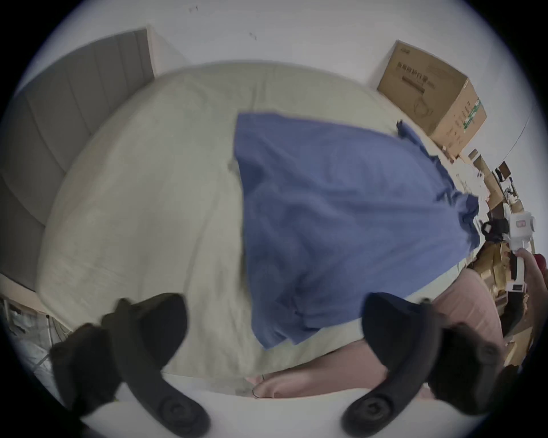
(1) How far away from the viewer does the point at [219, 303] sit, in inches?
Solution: 5.7 in
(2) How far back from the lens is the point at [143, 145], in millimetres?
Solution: 214 mm
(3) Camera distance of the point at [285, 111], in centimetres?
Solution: 29.5 cm
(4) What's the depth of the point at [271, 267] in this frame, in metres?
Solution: 0.166 m
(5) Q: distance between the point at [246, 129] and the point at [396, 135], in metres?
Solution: 0.453 m
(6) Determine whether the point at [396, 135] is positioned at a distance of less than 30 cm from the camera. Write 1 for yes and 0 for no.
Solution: 0
